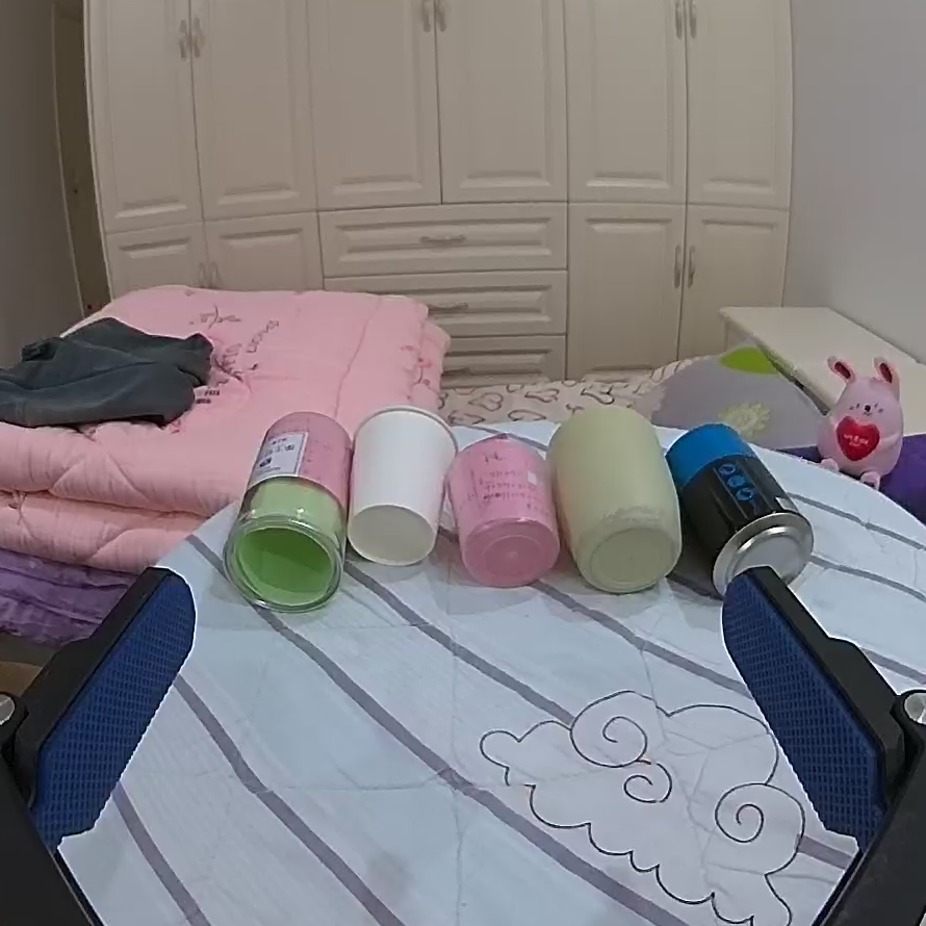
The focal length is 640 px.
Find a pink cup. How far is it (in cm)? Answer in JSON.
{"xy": [499, 480], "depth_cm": 36.4}
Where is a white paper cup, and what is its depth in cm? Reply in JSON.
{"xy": [402, 446], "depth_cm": 40.0}
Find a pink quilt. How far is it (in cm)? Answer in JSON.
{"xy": [112, 493], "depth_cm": 83.0}
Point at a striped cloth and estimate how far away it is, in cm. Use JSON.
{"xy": [442, 813], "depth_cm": 22.1}
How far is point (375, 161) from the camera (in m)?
1.89
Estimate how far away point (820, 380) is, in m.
1.23
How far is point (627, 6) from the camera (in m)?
1.70
